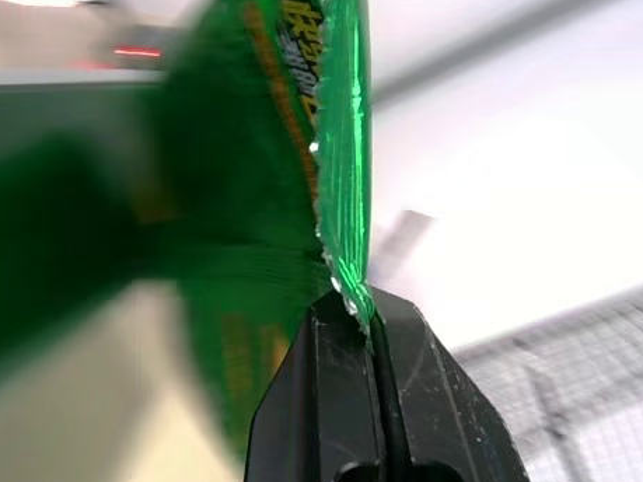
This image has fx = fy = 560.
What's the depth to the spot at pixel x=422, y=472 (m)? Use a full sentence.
The camera sees the spot at pixel x=422, y=472 at a depth of 0.060 metres.
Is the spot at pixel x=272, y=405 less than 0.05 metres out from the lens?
no
